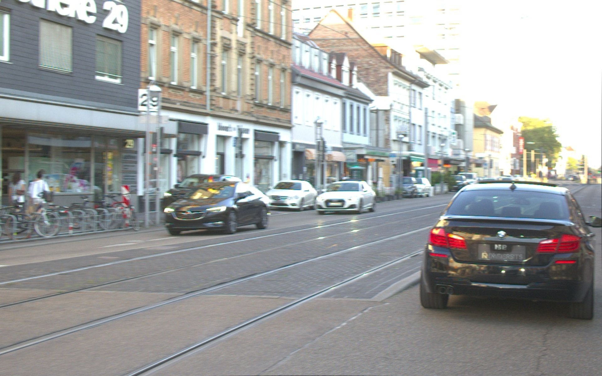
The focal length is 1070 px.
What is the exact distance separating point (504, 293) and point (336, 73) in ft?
202

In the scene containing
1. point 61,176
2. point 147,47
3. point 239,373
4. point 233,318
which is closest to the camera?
point 239,373

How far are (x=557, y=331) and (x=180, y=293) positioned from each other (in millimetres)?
4914

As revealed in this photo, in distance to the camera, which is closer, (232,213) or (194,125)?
(232,213)

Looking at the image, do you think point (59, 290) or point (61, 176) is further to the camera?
point (61, 176)

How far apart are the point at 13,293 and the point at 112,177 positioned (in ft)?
84.6

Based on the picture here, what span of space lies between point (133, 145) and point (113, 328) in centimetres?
3022

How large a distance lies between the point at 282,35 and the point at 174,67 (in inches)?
591

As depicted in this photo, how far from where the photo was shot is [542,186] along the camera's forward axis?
12455 mm

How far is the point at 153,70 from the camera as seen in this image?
42089mm

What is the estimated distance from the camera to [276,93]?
57472 mm

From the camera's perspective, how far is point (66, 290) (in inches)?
550

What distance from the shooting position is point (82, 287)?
1436 cm

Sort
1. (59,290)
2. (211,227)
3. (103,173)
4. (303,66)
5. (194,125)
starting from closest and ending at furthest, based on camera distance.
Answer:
(59,290), (211,227), (103,173), (194,125), (303,66)

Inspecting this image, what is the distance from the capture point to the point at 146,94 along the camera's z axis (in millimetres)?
41347

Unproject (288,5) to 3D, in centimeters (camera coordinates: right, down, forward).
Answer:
(-55, -984, 5946)

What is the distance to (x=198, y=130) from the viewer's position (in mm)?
46258

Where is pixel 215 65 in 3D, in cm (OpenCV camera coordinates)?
(-378, -536, 4866)

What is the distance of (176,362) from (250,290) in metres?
5.34

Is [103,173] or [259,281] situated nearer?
[259,281]

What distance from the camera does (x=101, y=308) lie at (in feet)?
39.8

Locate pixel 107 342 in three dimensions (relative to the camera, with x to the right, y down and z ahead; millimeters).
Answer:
(-1690, 1392, 9472)

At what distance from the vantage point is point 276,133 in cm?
5701
